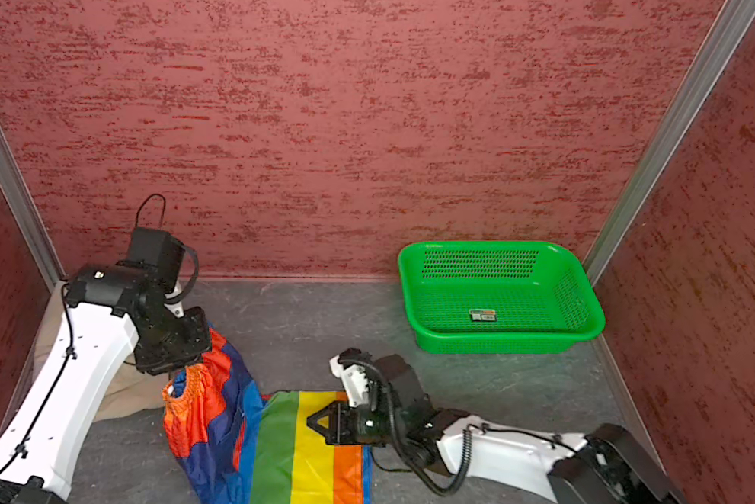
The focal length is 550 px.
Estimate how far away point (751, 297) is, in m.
0.82
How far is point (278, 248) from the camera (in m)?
1.21
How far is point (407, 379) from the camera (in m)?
0.74
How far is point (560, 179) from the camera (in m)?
1.07
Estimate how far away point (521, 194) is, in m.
1.10
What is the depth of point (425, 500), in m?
0.92
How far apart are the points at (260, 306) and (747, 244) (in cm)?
84.6
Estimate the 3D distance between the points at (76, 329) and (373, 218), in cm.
75.4
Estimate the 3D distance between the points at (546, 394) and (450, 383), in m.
0.18
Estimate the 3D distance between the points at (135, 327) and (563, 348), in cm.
92.7
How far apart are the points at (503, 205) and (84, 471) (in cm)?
94.4
